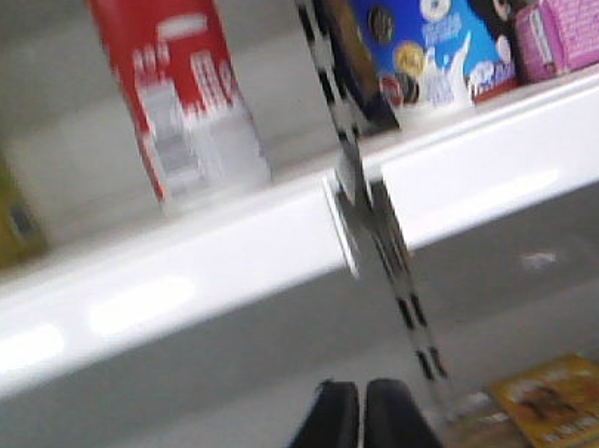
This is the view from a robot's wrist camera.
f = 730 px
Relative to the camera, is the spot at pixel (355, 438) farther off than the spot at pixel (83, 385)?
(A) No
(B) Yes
(A) No

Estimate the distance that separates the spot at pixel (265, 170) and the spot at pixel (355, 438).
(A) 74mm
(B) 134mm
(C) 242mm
(C) 242mm

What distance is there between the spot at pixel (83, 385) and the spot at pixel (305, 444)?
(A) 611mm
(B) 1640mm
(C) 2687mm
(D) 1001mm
(A) 611mm

